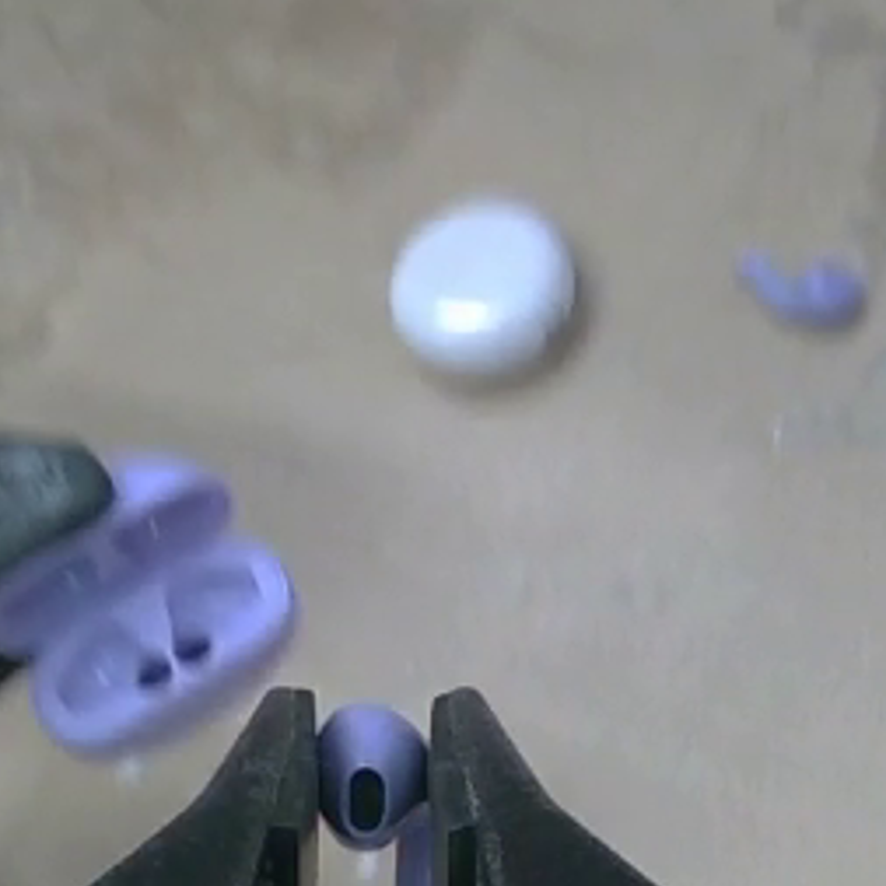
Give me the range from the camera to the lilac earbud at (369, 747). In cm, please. About 14.8 cm.
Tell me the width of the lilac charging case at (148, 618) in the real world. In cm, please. Probably around 4.5 cm.
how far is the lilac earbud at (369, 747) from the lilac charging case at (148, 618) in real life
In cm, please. roughly 9.8 cm
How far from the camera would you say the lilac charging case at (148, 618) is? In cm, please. About 23.7 cm from the camera.
